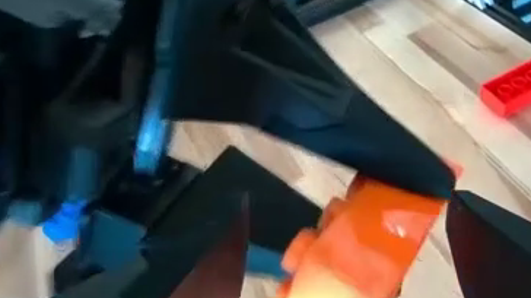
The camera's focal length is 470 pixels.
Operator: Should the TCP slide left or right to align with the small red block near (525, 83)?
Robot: right
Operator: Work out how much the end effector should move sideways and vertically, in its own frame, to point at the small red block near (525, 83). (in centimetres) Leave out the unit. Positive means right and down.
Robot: 18.7, 5.3
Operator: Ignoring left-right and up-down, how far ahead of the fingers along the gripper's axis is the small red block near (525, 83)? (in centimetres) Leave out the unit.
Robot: 33.5
